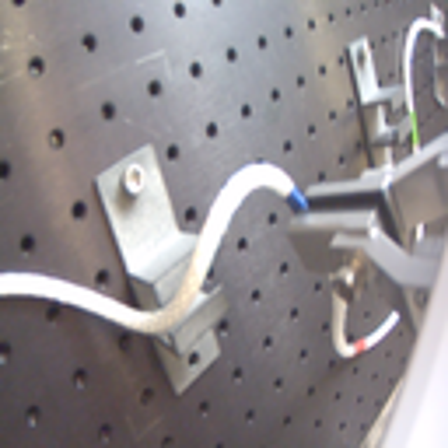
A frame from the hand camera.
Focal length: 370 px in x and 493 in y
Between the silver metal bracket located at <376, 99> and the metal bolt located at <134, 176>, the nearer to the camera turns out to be the metal bolt.
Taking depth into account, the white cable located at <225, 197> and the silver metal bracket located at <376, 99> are 180 millimeters apart.
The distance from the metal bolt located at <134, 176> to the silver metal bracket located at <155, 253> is 27 millimeters.
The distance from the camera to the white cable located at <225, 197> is 119 millimeters.
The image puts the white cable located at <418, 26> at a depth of 317 millimeters.
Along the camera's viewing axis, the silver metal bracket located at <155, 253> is 160 millimeters out.
